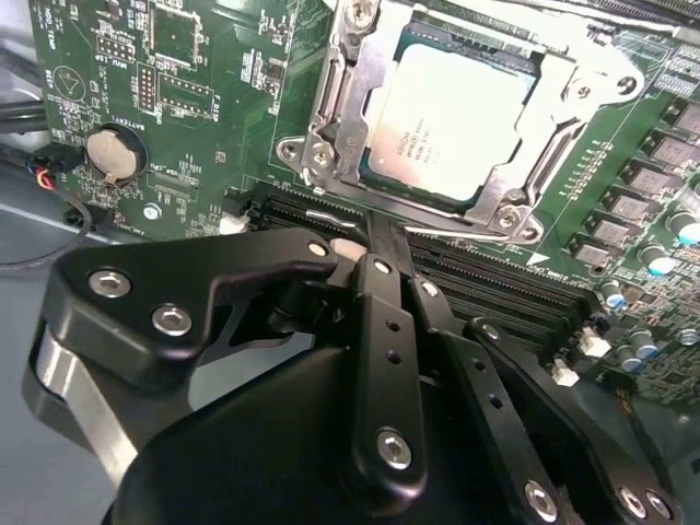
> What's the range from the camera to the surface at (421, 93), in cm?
13 centimetres.
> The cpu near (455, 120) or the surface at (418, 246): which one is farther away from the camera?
The surface at (418, 246).
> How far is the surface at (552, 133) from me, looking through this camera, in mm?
135 millimetres.
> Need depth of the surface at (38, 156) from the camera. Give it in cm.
16 centimetres.
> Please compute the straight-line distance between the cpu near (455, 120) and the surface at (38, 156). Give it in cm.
15 centimetres.
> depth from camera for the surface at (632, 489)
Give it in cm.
8 centimetres.
